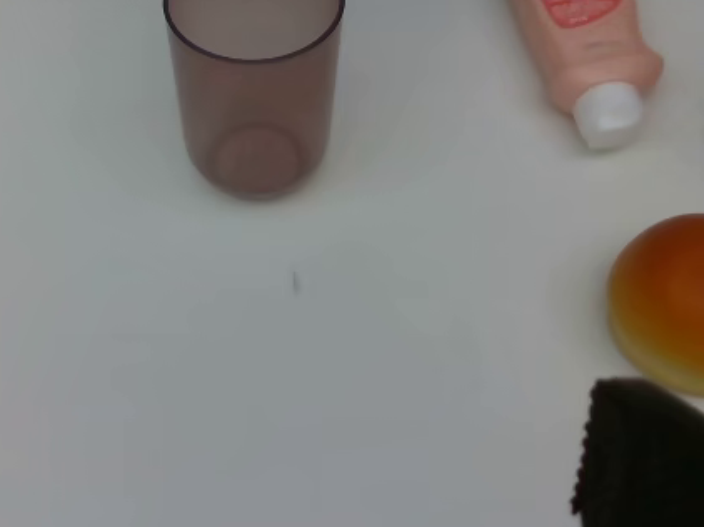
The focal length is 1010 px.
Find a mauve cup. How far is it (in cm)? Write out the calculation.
Position in the image: (254, 7)
Endpoints: (174, 69), (336, 69)
Apparent size = 336 − 174 = 162 px
Actual size ≈ 6.2 cm
Depth = focal length × actual size ÷ apparent size = 1010 × 6.2 ÷ 162 = 38.7 cm
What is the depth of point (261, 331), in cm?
39.8
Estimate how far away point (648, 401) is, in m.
0.11
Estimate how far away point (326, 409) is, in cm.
37.7
